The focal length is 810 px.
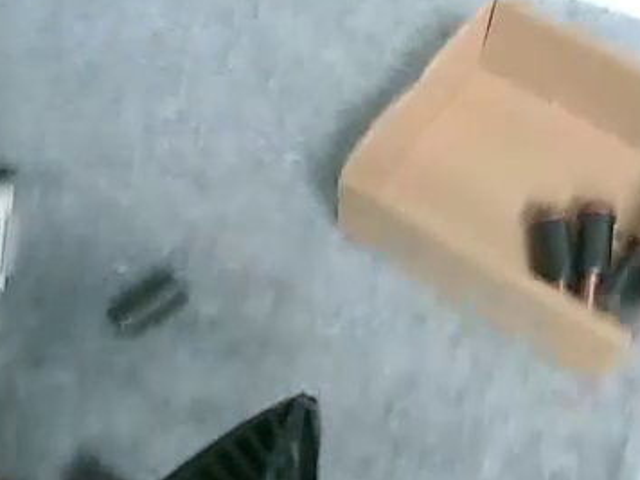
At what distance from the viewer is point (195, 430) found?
0.35 metres

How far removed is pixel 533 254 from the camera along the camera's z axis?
394 millimetres

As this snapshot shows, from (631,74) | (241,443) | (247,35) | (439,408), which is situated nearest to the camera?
(241,443)

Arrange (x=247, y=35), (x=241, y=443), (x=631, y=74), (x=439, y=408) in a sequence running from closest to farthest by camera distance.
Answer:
(x=241, y=443)
(x=439, y=408)
(x=631, y=74)
(x=247, y=35)

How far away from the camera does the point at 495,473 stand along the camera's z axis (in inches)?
13.53

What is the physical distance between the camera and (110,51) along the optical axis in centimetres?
46.1

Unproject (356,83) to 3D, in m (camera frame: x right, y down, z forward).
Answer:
(0.021, -0.087, 0.452)

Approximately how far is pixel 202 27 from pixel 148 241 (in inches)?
5.54

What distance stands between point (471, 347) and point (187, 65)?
220 mm

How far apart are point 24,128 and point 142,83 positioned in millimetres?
64

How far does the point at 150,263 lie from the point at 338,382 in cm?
10.8

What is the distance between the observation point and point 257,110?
441 millimetres

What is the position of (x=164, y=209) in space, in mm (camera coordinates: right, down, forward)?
(-77, -15, 409)

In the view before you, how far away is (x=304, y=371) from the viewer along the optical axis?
367 mm

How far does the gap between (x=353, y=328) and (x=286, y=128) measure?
0.12 metres

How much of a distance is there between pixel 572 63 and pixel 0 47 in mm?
310

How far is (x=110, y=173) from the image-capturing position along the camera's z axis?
42.0 cm

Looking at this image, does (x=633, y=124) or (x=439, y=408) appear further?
(x=633, y=124)

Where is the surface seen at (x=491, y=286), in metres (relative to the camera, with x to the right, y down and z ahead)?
(0.077, 0.021, 0.360)

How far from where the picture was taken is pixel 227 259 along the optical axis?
396mm

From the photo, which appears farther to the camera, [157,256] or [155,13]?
[155,13]

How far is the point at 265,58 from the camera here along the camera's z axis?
459 millimetres

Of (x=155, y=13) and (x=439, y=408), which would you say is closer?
(x=439, y=408)
